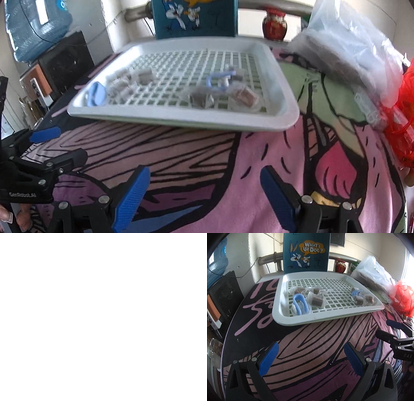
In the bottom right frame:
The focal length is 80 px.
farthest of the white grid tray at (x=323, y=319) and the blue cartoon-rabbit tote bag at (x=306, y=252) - The blue cartoon-rabbit tote bag.
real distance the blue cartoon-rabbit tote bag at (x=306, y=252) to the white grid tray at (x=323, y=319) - 41.7 cm.
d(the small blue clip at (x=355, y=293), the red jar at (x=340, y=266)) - 37.0 cm.
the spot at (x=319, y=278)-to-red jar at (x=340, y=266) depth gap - 12.3 cm.
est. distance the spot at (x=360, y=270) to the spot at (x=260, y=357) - 57.7 cm.
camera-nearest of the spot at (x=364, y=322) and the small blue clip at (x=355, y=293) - The spot at (x=364, y=322).
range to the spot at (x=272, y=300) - 20.5 cm.
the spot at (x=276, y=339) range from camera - 13.1 cm.
